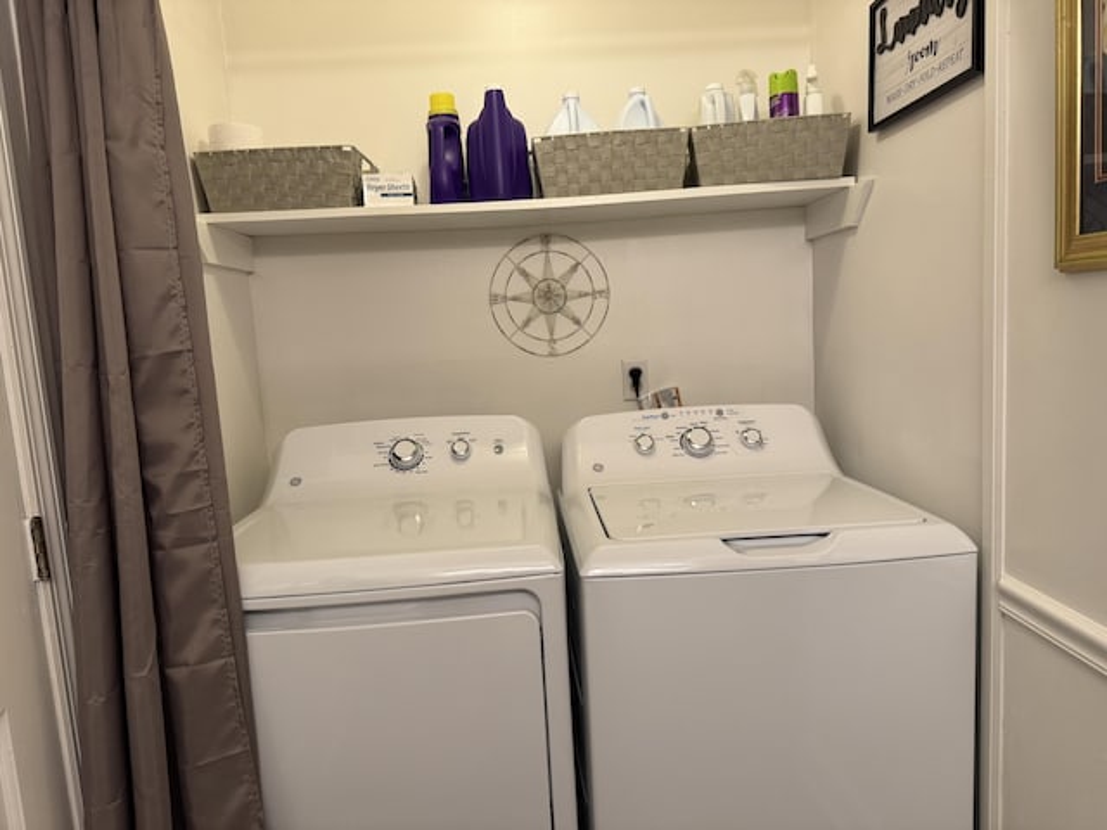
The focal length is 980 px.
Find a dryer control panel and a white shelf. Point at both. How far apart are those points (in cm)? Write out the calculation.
Dryer control panel: pixel (409, 457), depth ≈ 214.1 cm
White shelf: pixel (530, 213), depth ≈ 218.3 cm
Offset in the image plane ≈ 60.0 cm
Depth offset = 218.3 − 214.1 = 4.2 cm
Total distance = √(offset in the image plane² + depth offset²) = √(60.0² + 4.2²) = 60.1 cm
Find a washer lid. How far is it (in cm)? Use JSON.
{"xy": [746, 509], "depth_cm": 186.0}
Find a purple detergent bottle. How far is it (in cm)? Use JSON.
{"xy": [497, 153], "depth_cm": 214.6}
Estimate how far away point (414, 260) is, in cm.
238.9
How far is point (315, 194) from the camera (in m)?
2.085
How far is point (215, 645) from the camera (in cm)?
160.9
